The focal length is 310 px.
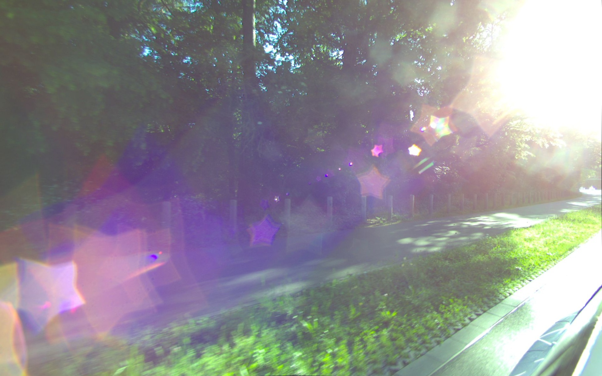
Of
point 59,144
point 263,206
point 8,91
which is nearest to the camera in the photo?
point 8,91

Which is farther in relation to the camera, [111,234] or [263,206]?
[263,206]

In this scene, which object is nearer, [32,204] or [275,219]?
[32,204]

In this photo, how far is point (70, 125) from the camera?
16.6ft

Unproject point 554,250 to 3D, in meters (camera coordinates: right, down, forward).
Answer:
(5.87, 1.45, 7.08)

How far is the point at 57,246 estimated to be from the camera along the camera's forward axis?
5.63m

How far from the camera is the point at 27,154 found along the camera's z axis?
5667 millimetres

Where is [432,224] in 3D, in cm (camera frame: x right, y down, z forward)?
(471, 133, 1083)

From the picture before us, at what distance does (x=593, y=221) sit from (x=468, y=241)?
894 cm

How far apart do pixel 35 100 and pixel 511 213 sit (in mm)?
17761

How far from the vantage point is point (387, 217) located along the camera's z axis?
11799 mm

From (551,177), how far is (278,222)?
36.2 meters

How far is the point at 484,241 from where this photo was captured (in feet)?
23.5

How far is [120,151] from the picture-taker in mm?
6729

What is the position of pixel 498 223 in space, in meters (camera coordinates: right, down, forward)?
(7.41, 1.39, 11.47)

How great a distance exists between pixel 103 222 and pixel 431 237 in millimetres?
8011

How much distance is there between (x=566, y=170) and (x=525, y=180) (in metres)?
10.1

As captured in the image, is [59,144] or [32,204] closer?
[32,204]

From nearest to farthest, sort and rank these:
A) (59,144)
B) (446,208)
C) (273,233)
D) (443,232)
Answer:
(59,144)
(273,233)
(443,232)
(446,208)

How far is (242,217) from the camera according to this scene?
10.1m

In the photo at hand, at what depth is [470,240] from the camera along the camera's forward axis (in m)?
8.18

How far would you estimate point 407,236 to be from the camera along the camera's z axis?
27.4 feet

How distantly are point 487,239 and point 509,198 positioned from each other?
2012 centimetres
